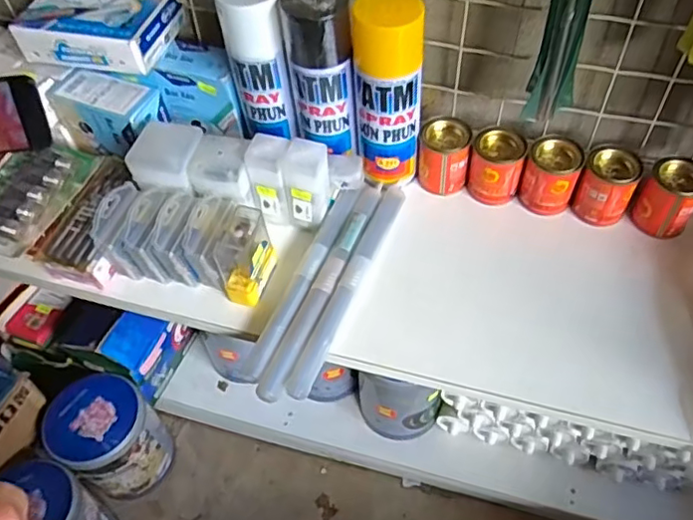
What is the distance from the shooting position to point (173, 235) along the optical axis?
0.564m

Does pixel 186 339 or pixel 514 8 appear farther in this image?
pixel 186 339

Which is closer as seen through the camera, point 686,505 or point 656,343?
point 656,343

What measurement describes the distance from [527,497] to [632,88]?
519 millimetres

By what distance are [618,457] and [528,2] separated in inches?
21.26

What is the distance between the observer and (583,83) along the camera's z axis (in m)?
0.608

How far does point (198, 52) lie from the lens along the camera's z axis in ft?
2.113

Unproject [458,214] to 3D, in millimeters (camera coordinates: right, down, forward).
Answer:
(125, -51, 643)

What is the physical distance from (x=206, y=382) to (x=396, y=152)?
459mm

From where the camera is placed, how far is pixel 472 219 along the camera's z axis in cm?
64.0

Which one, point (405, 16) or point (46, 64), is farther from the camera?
point (46, 64)

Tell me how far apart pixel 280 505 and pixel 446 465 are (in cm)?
23.5

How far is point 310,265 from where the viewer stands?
58.2cm

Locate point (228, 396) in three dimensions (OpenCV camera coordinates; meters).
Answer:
(-0.170, 0.198, 0.856)

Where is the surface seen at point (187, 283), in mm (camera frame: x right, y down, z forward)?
(-159, 23, 596)

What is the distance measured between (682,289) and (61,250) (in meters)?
0.616

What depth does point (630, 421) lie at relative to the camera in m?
0.504

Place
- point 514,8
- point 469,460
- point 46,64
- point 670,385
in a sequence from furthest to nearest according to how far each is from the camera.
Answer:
point 469,460
point 46,64
point 514,8
point 670,385

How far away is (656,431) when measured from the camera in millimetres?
490

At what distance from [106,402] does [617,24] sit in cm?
71.4

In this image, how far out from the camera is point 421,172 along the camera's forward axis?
0.645 meters

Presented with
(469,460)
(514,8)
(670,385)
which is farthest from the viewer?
(469,460)

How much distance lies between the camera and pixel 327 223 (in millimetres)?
613
